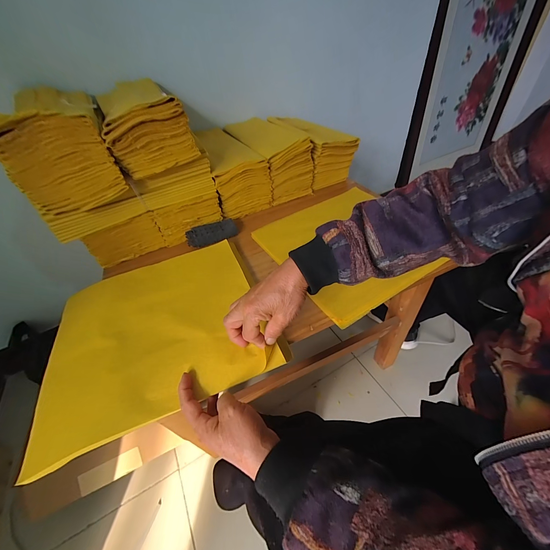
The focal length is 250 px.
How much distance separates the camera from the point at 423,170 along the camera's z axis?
4.658 feet

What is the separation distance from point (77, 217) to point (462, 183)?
602mm

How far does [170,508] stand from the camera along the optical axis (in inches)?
23.69

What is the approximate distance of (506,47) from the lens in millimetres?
1192

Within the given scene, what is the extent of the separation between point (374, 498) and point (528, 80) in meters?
2.10

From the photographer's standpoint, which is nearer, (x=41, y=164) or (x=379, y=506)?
(x=379, y=506)

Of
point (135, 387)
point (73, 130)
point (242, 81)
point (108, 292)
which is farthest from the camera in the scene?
point (242, 81)

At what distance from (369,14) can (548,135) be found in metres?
0.73

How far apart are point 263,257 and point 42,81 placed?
70.0cm

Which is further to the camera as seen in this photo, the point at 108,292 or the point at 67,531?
the point at 67,531

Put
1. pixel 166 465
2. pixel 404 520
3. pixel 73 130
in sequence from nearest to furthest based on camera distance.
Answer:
pixel 404 520 → pixel 73 130 → pixel 166 465

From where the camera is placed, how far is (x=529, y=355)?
0.23 m

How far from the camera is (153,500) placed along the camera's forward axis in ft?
2.02

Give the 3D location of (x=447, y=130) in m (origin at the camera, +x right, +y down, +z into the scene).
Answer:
(0.932, -0.781, 1.336)

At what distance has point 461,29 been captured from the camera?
3.419 feet

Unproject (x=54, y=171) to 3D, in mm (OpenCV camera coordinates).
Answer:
(-345, -161, 386)

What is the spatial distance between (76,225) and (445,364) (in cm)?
99.4

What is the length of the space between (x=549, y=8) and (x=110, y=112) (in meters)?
1.95

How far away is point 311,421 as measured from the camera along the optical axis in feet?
1.16

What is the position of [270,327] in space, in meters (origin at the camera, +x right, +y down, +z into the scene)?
(-0.006, 0.067, 0.315)

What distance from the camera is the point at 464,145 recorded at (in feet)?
4.74

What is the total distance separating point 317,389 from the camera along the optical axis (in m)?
0.77

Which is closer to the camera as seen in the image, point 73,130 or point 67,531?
point 73,130
